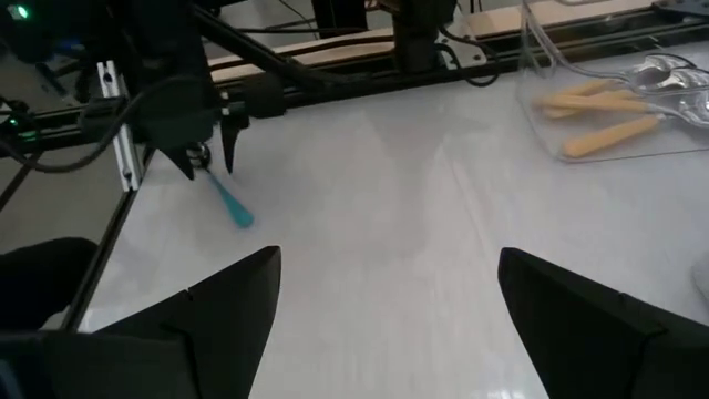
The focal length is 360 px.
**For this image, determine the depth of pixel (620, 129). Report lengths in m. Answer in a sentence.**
Pixel (620, 129) appears at a camera distance of 0.375 m.

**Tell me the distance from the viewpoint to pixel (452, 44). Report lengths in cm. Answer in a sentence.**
In this image, the depth of pixel (452, 44) is roughly 50.5 cm.

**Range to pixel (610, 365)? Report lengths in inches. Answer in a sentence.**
Pixel (610, 365) is at a depth of 2.6 in.

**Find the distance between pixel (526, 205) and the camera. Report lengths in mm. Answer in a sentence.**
The estimated depth of pixel (526, 205) from the camera is 337 mm.

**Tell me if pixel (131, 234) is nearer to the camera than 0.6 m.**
Yes.

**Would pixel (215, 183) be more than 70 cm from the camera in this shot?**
No.

